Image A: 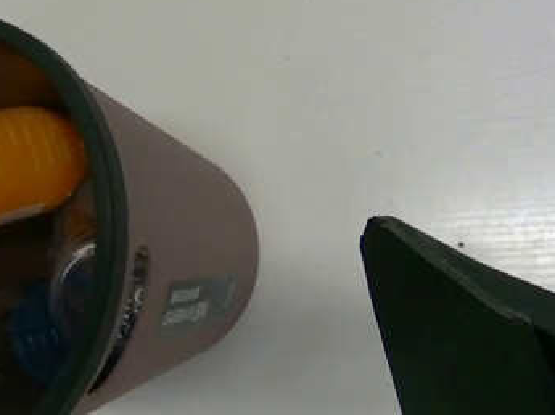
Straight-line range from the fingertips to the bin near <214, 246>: 201 millimetres.
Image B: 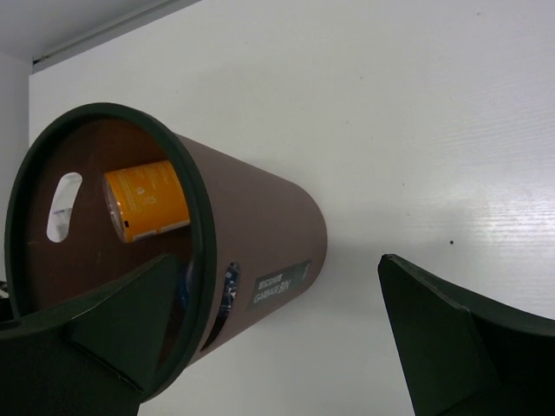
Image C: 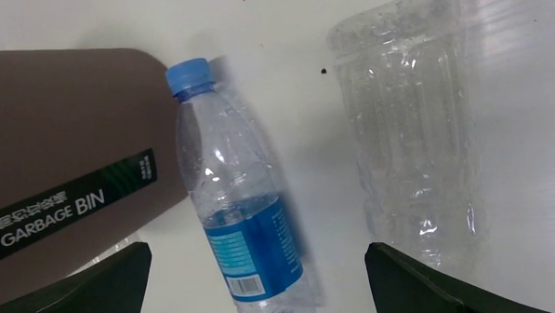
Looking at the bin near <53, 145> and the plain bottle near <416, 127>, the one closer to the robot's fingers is the plain bottle.
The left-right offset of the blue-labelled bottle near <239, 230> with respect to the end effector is 14 millimetres to the left.
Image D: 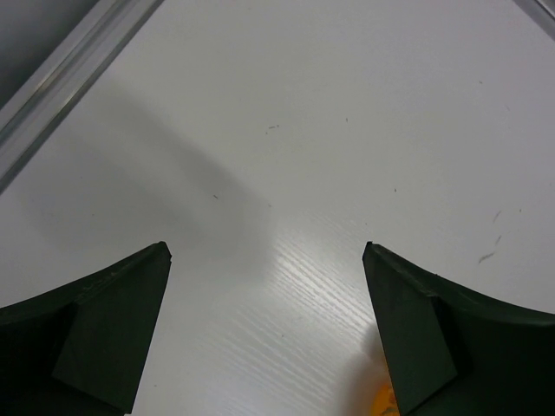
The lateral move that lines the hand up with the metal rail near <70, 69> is 150 millimetres to the left.
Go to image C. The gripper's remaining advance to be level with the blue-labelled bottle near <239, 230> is 72 millimetres.
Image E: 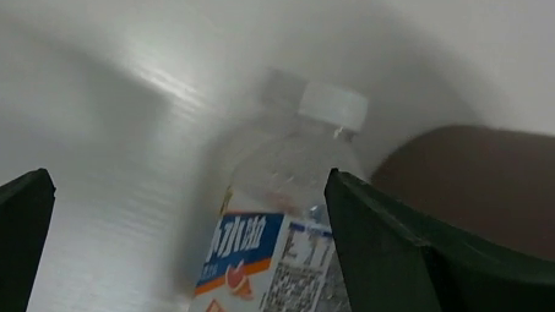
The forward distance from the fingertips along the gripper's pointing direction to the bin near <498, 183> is 31 millimetres.
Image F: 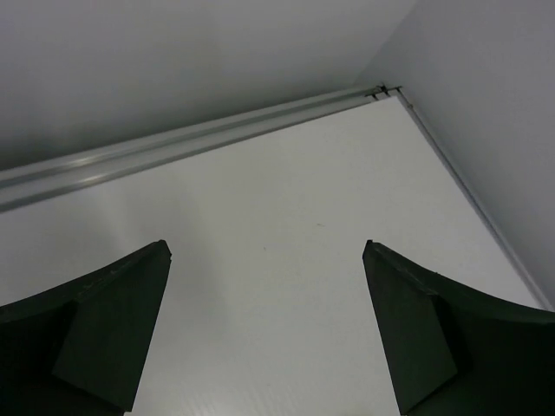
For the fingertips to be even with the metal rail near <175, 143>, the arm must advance 212 millimetres.
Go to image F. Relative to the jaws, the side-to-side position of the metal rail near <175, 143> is 108 millimetres to the left.
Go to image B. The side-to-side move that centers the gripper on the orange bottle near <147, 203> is 107 millimetres to the left.
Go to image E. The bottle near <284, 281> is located 78 millimetres from the end effector's fingertips.
